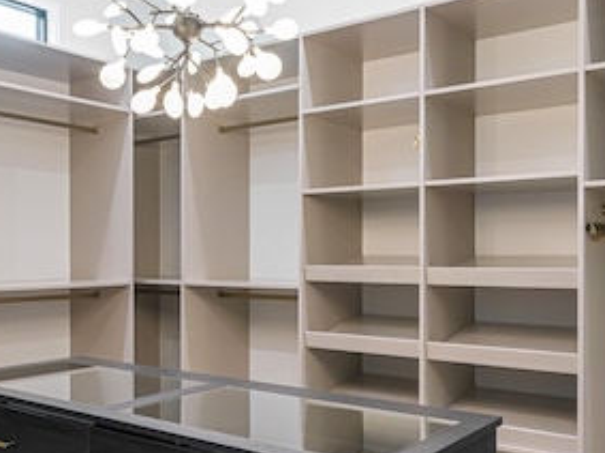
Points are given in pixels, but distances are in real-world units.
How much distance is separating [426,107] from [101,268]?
2.04m

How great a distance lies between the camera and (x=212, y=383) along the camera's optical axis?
2.12 metres

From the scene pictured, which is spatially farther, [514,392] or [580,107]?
[514,392]

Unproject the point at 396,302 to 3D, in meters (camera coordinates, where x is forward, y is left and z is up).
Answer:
(3.72, -0.47, -0.39)

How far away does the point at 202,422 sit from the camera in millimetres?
1652

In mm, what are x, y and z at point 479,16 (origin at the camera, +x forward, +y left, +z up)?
(3202, -753, 892)

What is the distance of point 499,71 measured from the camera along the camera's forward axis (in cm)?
344

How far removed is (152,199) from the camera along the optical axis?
467cm

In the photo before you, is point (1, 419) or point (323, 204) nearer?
point (1, 419)

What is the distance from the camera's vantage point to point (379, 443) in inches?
59.7

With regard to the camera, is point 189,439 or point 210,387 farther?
point 210,387

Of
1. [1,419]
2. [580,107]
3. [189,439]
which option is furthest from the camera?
[580,107]

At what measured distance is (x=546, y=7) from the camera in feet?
10.1

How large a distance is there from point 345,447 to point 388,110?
7.17ft

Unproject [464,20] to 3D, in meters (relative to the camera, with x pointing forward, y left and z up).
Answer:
(3.26, -0.70, 0.89)

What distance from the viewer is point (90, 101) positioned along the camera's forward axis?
390 cm

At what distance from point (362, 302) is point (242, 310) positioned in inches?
31.3

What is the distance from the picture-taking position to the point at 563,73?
2.78 m

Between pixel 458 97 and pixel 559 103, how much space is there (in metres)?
0.45

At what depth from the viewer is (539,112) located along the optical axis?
3.34 meters

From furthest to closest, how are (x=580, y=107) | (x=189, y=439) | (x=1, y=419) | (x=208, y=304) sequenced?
(x=208, y=304) > (x=580, y=107) > (x=1, y=419) > (x=189, y=439)

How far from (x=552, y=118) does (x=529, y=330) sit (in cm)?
94

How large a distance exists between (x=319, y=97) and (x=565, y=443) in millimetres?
1863
